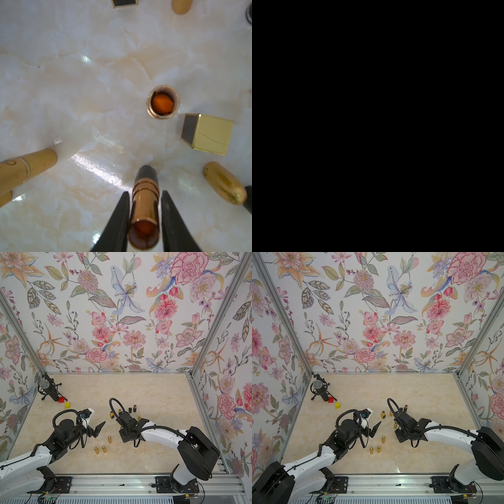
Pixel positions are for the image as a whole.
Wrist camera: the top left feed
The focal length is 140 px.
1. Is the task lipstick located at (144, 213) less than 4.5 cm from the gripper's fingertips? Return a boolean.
true
